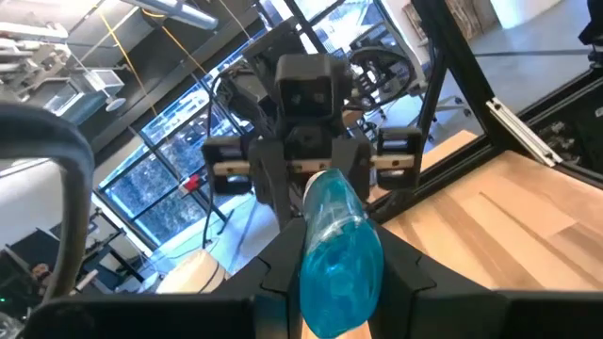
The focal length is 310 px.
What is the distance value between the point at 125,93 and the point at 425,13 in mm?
4862

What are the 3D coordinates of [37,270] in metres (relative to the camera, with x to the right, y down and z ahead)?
(-2.995, 1.107, 3.393)

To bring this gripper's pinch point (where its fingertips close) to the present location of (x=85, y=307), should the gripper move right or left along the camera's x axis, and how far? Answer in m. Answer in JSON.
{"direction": "left", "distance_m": 0.035}

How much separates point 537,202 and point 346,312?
0.492 meters

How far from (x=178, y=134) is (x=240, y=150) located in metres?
4.730

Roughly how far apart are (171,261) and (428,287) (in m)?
5.151

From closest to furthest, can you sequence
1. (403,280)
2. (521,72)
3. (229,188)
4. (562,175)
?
(403,280) → (229,188) → (562,175) → (521,72)

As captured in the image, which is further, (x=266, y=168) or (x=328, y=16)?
(x=328, y=16)

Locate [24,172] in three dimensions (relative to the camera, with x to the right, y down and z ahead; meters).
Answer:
(-3.967, 0.005, 4.296)

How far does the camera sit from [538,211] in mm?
426

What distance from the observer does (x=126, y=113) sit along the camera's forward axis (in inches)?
176.85

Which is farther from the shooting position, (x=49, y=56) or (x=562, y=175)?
(x=49, y=56)

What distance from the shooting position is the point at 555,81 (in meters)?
2.319

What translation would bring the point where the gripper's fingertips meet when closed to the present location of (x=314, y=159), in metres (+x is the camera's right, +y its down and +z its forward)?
(-0.001, -0.030, 0.147)

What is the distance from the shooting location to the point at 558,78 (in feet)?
7.596

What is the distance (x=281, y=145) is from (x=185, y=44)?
14.929ft

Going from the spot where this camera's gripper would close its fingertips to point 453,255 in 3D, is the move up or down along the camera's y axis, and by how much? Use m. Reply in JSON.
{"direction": "down", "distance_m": 0.107}

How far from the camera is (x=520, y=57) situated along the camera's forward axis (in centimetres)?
308.4

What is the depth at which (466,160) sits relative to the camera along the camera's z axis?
607 millimetres

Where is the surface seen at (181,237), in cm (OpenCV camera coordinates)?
(-202.4, 108.4, 504.2)

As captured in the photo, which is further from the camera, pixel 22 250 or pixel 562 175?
pixel 22 250

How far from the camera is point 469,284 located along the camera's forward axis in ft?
0.199

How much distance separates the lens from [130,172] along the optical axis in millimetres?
4786

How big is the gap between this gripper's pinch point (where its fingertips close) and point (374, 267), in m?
0.036

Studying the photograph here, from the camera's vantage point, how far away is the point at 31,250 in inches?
139.46

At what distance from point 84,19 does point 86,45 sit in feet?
1.316

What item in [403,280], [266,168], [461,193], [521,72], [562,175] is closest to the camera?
[403,280]
